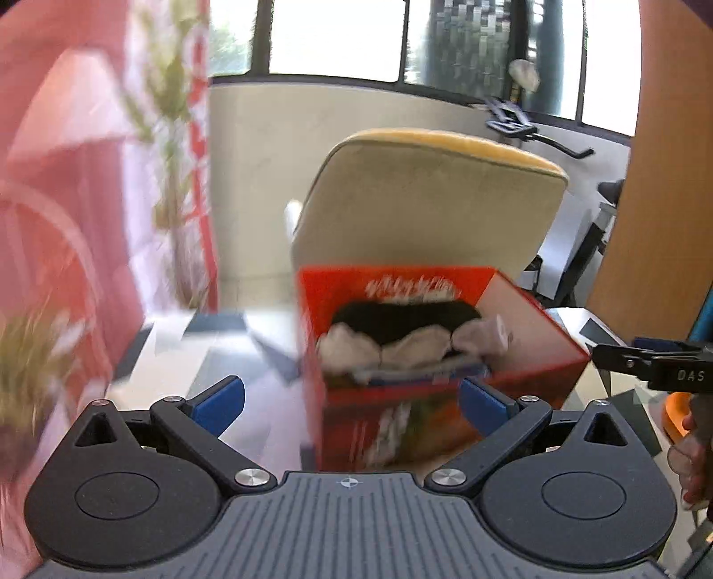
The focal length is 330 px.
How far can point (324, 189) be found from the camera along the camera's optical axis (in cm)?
44.1

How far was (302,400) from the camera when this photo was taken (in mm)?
403

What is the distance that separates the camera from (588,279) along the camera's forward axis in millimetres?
1079

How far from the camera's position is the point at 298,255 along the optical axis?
0.566 meters

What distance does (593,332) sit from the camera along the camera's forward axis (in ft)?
1.943

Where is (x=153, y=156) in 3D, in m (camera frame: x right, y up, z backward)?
(-0.349, 0.253, -0.465)

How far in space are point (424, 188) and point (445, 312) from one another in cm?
18.2

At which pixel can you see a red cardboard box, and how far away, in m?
(401, 428), 0.280 m

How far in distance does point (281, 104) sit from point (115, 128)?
1205 millimetres

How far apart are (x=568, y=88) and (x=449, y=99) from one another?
2.344ft

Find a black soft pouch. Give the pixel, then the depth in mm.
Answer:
[401, 319], 464 mm

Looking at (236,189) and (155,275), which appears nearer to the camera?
(155,275)

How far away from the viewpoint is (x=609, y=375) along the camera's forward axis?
1.532 feet

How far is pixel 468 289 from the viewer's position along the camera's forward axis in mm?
497

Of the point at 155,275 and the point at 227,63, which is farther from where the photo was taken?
the point at 227,63

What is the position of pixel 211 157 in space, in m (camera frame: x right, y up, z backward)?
(-0.673, 0.685, -1.370)

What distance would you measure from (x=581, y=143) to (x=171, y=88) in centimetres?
159.3

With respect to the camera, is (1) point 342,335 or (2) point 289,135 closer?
(1) point 342,335

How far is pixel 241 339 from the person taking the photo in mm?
494
